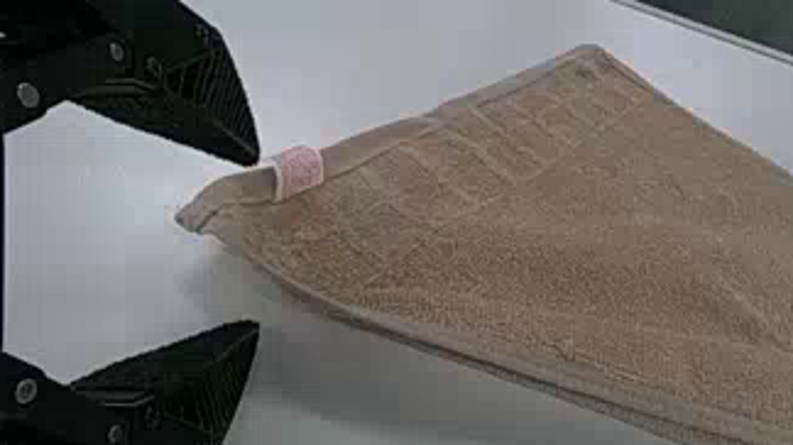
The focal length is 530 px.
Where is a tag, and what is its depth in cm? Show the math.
Location: (297, 165)
Edge pixels: (295, 147), (301, 188)
Span in the image = sqrt((301 - 295)^2 + (188 - 147)^2) = 41 px
True span: about 1.9 cm
Distance = focal length * true span / span in the image = 530 * 1.9 / 41 = 24.6 cm
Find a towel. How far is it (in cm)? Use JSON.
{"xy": [544, 228], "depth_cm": 26.3}
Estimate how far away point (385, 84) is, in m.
0.316
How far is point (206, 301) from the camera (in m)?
0.199
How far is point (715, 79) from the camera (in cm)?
43.2
